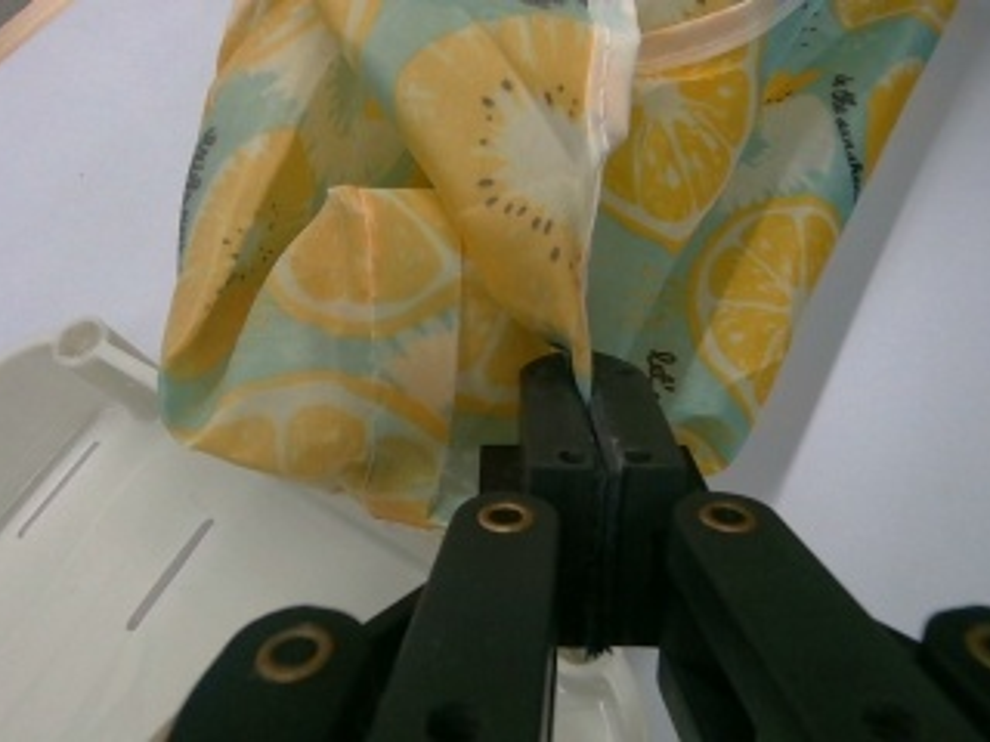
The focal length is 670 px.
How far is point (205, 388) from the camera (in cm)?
11.3
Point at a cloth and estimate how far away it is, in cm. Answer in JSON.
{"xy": [508, 177], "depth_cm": 9.1}
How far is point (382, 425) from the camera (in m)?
0.106
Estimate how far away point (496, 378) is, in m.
0.111
